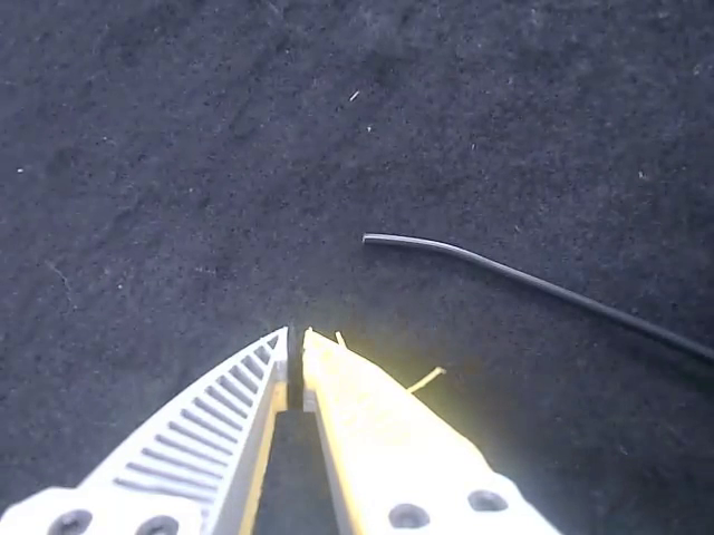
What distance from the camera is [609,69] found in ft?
0.421

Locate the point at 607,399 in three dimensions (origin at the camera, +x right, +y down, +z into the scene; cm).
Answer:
(6.3, 3.3, 12.2)

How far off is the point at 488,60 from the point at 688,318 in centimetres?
8.0

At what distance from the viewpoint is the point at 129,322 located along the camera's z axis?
13.6 cm

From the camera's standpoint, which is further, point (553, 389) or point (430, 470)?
point (553, 389)

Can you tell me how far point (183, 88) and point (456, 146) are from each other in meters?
0.076

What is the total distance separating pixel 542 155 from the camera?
128mm

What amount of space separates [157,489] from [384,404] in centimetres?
4.0

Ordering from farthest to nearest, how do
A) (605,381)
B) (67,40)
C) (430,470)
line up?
(67,40), (605,381), (430,470)

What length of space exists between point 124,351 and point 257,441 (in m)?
0.060

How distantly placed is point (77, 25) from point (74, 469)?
4.83 inches

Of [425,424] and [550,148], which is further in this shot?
[550,148]

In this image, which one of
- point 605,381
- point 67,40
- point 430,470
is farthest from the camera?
point 67,40

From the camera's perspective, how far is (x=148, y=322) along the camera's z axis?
0.135m

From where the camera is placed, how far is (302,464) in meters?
0.127

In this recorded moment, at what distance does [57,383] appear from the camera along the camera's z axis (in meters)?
0.136

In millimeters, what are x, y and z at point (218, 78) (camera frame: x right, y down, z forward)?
(-34, -50, 139)

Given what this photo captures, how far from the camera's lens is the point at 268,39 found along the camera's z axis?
0.453 ft

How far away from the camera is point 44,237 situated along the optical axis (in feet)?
0.461

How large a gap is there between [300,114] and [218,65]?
0.089 feet

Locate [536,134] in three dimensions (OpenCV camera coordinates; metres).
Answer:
(0.048, -0.032, 0.129)

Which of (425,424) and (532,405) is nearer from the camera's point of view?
(425,424)

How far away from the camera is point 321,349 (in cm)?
11.3
